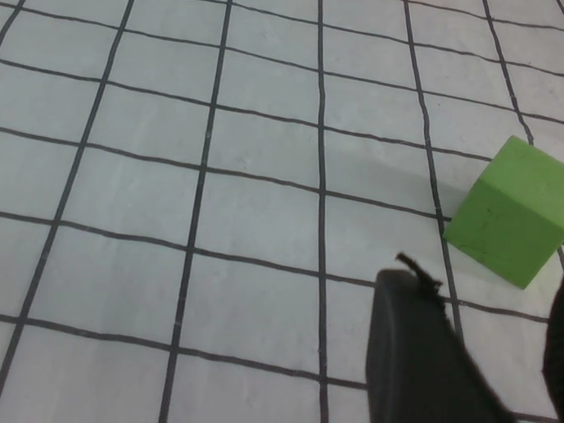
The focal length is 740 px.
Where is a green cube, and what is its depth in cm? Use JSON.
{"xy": [513, 223], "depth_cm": 26.3}
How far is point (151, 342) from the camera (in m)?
0.23
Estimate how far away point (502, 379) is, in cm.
24.8
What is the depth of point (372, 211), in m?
0.29
